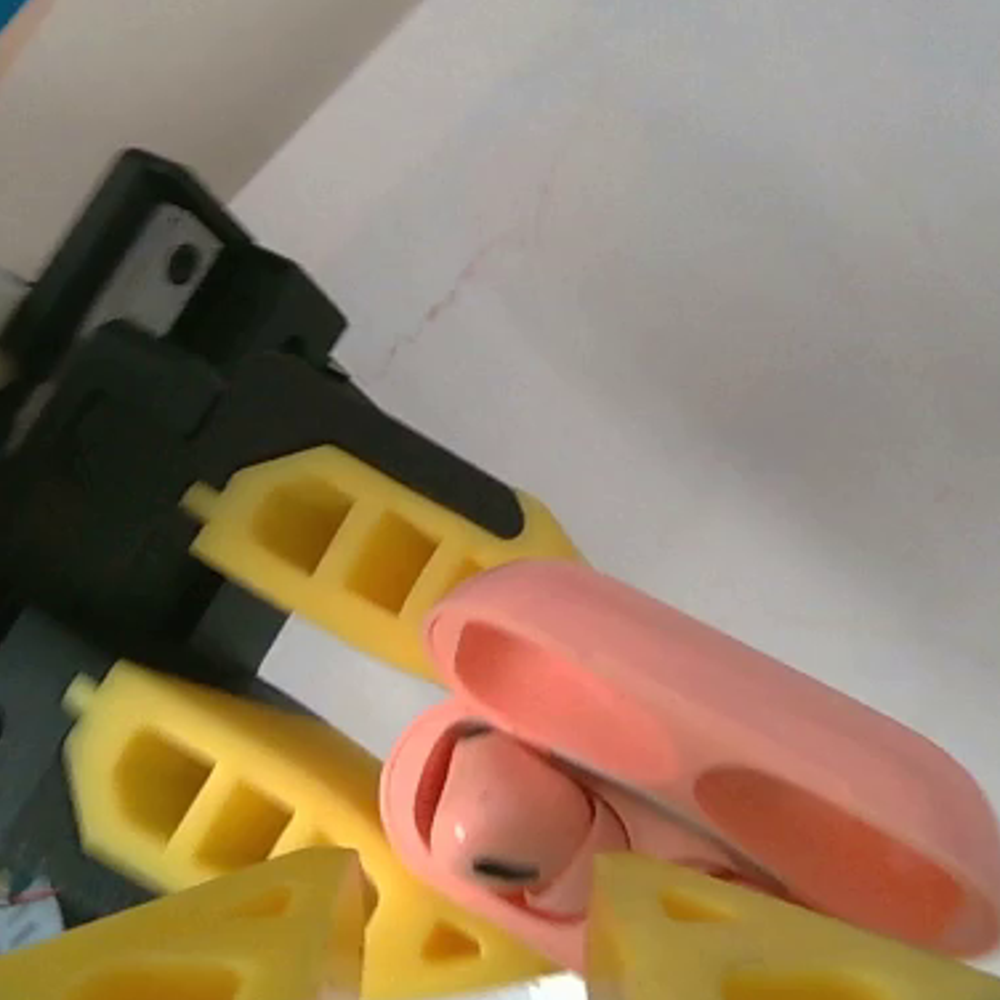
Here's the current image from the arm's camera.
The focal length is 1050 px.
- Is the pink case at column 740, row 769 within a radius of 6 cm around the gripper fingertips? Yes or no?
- yes
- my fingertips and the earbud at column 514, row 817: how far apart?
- 1.3 cm
